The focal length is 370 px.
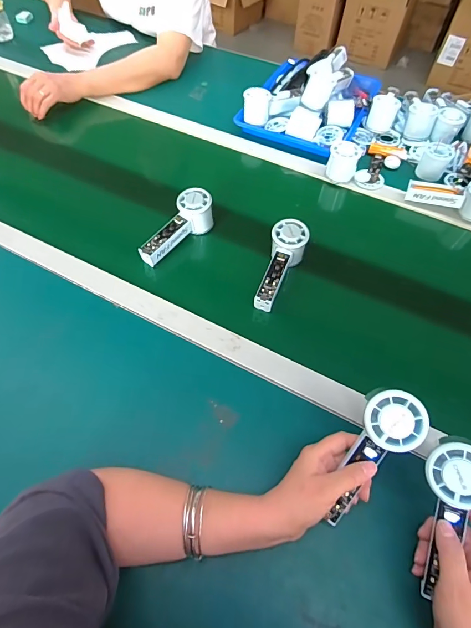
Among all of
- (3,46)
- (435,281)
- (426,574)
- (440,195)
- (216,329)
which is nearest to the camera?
(426,574)

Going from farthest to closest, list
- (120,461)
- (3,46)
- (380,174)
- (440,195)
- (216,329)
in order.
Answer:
(3,46) > (380,174) > (440,195) > (216,329) > (120,461)

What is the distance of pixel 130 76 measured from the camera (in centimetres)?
84.4

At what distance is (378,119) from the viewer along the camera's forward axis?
78.2 cm

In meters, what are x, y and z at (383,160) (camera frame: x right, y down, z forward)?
(0.305, -0.315, 0.752)

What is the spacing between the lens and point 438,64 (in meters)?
2.24

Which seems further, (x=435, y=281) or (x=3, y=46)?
(x=3, y=46)

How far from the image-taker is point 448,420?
892mm

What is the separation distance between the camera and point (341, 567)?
1.271 ft

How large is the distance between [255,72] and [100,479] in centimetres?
97.7

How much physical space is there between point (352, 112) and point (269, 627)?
87.7 cm

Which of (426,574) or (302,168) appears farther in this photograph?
(302,168)

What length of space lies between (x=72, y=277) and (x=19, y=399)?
19.9 cm

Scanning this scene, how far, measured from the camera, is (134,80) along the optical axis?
856 millimetres

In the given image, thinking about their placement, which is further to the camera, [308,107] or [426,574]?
[308,107]

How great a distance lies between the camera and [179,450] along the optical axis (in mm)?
454

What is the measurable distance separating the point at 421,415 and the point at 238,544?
0.719 feet

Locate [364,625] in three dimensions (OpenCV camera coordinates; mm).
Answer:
(128, 310, 364)

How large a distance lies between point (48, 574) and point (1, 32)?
136.3 cm

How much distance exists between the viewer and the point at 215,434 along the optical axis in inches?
18.02

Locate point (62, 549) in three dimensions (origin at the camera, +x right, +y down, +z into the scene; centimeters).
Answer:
(-12.3, 16.8, 26.1)

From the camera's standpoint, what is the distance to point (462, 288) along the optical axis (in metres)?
0.83

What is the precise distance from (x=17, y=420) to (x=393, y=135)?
0.88 meters
